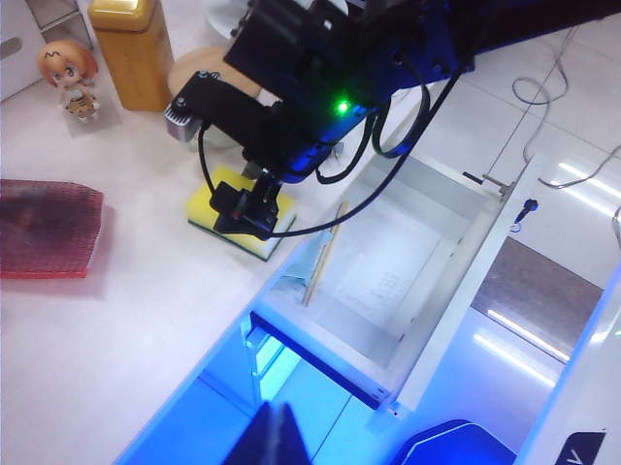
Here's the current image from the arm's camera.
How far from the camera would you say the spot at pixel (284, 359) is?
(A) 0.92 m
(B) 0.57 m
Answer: (A) 0.92 m
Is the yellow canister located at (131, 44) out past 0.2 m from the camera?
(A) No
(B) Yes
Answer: (B) Yes
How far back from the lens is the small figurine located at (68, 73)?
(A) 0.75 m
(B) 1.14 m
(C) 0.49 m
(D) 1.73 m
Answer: (C) 0.49 m
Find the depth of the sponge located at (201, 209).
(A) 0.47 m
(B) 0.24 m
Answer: (A) 0.47 m
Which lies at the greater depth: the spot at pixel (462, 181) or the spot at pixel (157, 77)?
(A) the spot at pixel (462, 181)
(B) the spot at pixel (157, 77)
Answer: (A) the spot at pixel (462, 181)
